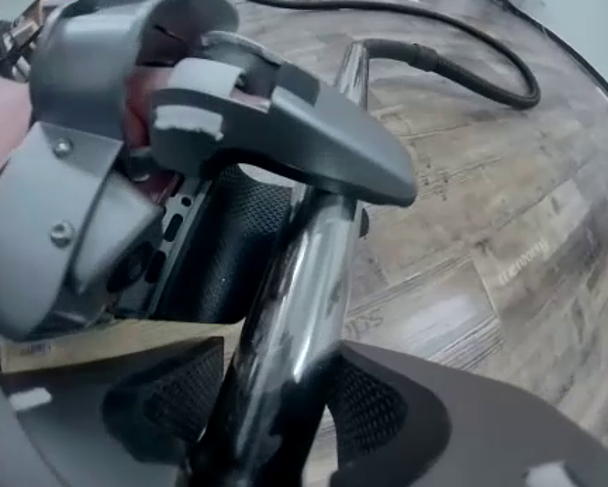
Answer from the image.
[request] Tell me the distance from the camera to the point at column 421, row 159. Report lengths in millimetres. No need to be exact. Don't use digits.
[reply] three hundred fifteen millimetres
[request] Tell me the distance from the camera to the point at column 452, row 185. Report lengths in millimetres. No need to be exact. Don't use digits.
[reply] three hundred millimetres
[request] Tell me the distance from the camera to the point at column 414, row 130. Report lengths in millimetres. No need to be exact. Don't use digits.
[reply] three hundred thirty-seven millimetres
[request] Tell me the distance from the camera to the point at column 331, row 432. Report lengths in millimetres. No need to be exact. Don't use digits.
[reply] one hundred ninety-eight millimetres
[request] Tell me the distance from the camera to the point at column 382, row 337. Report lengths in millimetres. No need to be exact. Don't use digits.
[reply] two hundred thirty-four millimetres
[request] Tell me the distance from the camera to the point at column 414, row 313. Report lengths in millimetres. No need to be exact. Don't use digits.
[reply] two hundred forty-two millimetres
